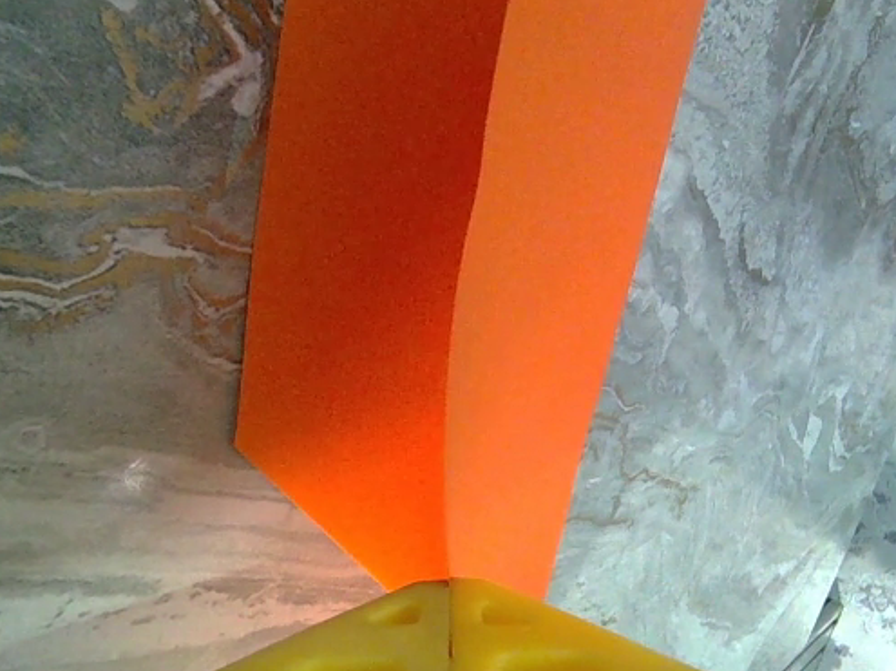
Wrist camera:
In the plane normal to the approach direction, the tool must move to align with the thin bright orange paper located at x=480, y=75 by 0.1 in right and 2.6 in up.
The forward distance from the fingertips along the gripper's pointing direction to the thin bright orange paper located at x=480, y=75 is 0.4 in.
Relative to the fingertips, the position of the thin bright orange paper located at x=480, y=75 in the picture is higher.
